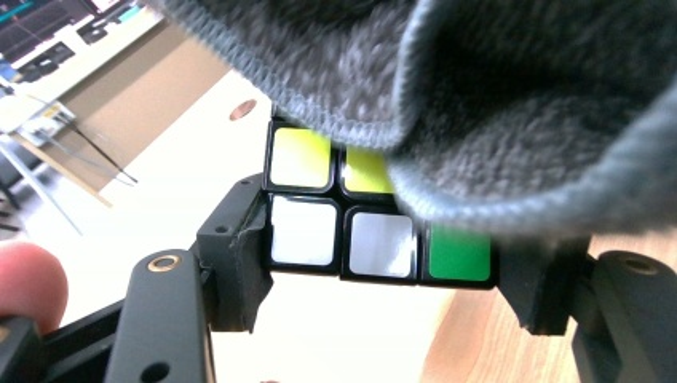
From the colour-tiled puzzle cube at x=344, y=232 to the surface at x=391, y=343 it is 12.9 cm.
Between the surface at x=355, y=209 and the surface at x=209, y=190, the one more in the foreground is the surface at x=355, y=209.
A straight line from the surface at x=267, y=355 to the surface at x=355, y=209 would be 17.2 cm long.
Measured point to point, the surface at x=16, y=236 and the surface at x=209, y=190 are 277.4 cm apart.
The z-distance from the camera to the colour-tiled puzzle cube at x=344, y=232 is 8.8 cm.
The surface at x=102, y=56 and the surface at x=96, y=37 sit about 14.6 cm from each other.
